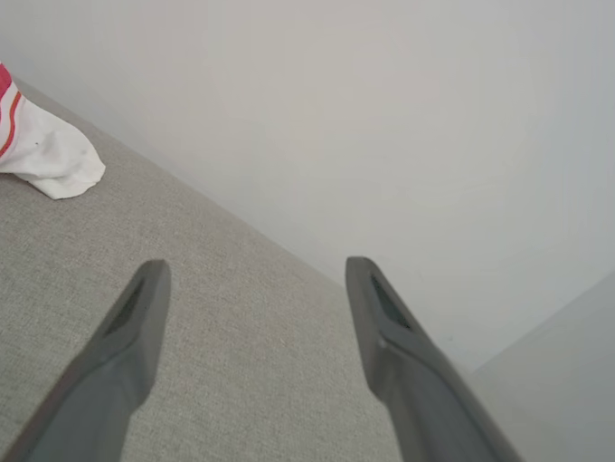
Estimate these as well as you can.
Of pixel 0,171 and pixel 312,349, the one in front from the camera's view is pixel 0,171.
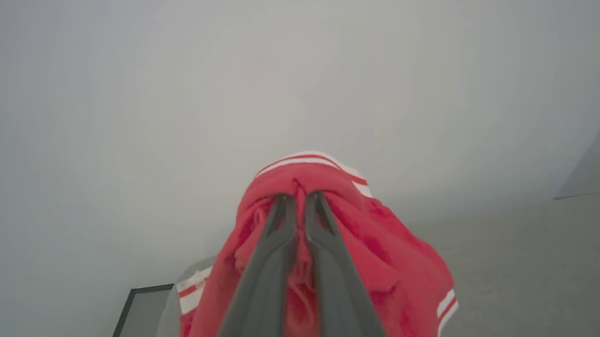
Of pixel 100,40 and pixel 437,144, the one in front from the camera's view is pixel 100,40.
